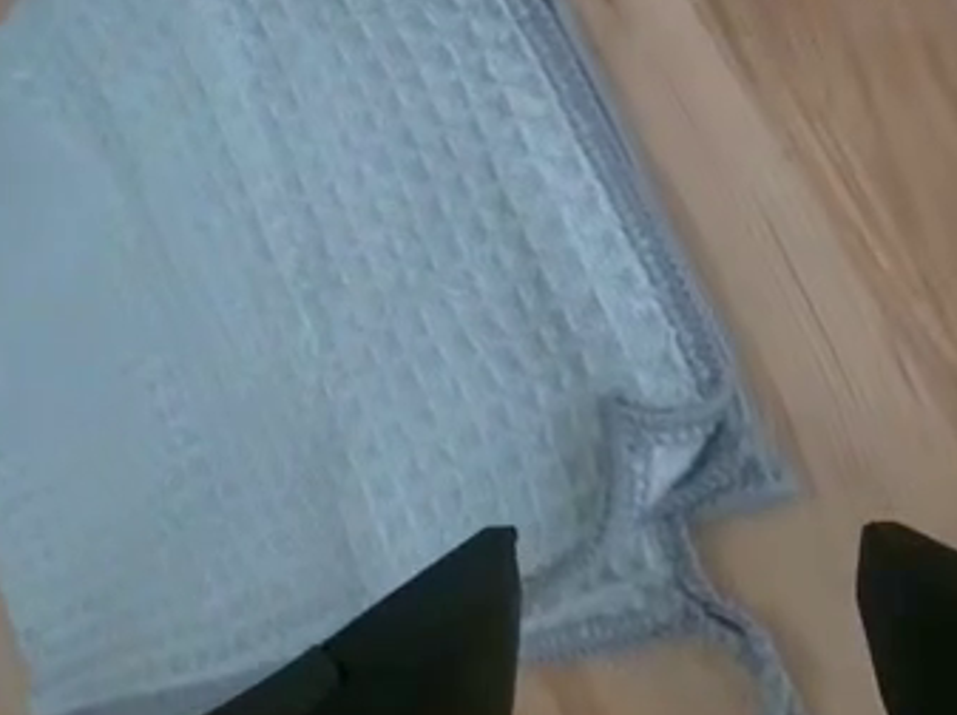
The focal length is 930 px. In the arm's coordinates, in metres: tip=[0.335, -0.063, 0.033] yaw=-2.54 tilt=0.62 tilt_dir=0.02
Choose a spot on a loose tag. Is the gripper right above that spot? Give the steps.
Loose tag: at (770, 707)
Where the gripper would land: (790, 527)
Offset right in the picture ≈ -0.003 m
Offset up in the picture ≈ -0.028 m
Picture right, in the arm's axes = (cos(yaw), sin(yaw)) = (cos(-2.54), sin(-2.54)) = (-0.824, -0.566)
Picture up, in the arm's axes = (-sin(yaw), cos(yaw)) = (0.566, -0.824)
Move = offset right * picture right + offset up * picture up = -0.003 * (-0.824, -0.566) + (-0.028) * (0.566, -0.824) = (-0.013, 0.025) m
Target = tip + move = (0.335, -0.063) + (-0.013, 0.025) = (0.322, -0.038) m
Length of the move = sqrt((-0.013)^2 + 0.025^2) = 0.028 m
Lined up (within 0.02 m)? 0.028 >= 0.02, so no
